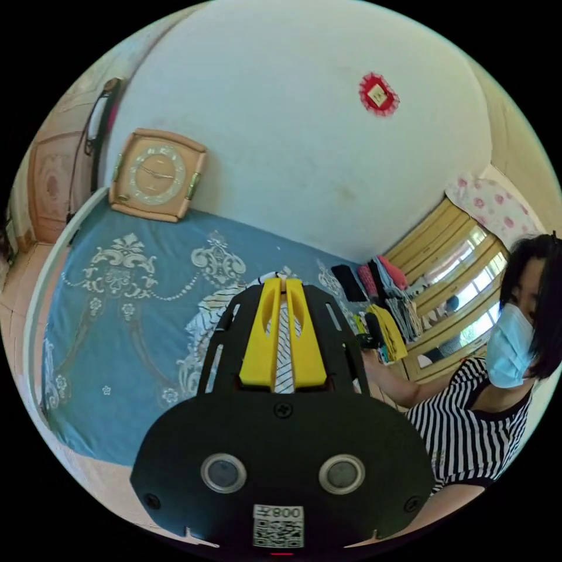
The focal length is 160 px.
### From where the camera sits, does point (262, 254) lie nearer than point (387, 226)? Return a boolean.
True

### Am I right that point (260, 175) is closer to the camera than point (174, 281), or not? Return a boolean.
False

### Point (140, 249): less than 30 centimeters from camera? Return a boolean.
False

### Is the gap between the camera and point (162, 314) smaller than 80 centimeters? Return a boolean.
True

